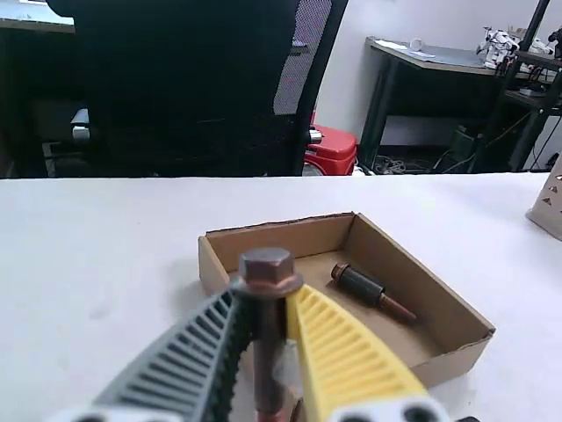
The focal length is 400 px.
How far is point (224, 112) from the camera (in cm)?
74.2
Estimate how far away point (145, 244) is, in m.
0.36
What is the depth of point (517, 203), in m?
0.53
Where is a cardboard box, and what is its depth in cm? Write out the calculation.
Position in the image: (440, 347)
Edges: (226, 229), (488, 340)
Size in pixels = sqrt((488 - 226)^2 + (340 - 229)^2) = 285 px
Physical size: about 20.0 cm
Depth = focal length * physical size / size in pixels = 400 * 20.0 / 285 = 28.1 cm
